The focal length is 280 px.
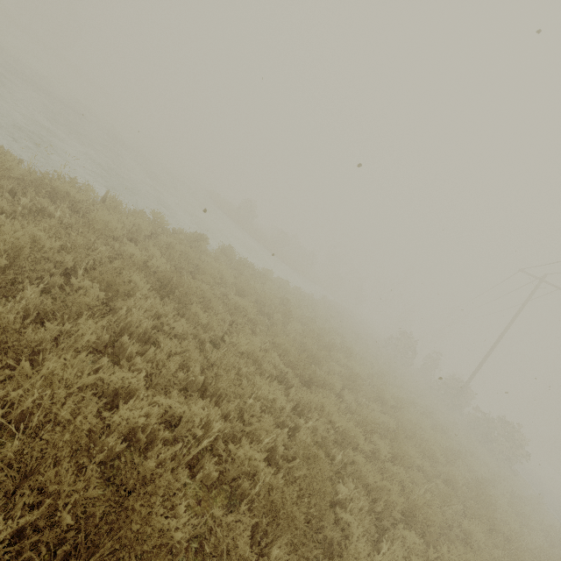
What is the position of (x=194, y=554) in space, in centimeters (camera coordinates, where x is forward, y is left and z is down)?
(256, 79, 250)

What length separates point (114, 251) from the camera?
5.64m

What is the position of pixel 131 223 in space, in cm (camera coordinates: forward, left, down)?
(696, 371, -143)

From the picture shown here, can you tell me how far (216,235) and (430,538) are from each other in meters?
15.4

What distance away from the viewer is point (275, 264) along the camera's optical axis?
82.7ft

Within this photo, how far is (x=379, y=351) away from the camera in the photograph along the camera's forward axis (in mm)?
19984

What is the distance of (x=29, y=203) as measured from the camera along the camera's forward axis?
4.80 metres

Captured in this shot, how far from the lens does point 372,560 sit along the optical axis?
11.9 ft

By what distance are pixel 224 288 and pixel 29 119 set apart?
9372 mm

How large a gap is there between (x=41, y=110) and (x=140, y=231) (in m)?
10.1

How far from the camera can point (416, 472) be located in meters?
6.86

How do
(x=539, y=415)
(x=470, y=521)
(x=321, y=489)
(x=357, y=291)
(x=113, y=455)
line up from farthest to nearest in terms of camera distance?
1. (x=539, y=415)
2. (x=357, y=291)
3. (x=470, y=521)
4. (x=321, y=489)
5. (x=113, y=455)

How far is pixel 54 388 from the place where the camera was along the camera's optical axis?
2.15 metres

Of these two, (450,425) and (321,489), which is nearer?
(321,489)

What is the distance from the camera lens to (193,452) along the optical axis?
3.12 m

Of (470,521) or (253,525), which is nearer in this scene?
(253,525)

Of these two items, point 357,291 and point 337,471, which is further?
point 357,291

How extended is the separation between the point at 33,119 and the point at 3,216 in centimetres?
931

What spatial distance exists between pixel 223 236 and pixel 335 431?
14818 mm

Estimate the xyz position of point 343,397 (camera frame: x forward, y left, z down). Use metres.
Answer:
(8.09, -1.81, 3.37)

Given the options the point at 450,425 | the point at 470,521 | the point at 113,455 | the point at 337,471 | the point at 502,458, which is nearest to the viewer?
the point at 113,455

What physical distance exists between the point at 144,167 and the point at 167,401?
18.4 metres
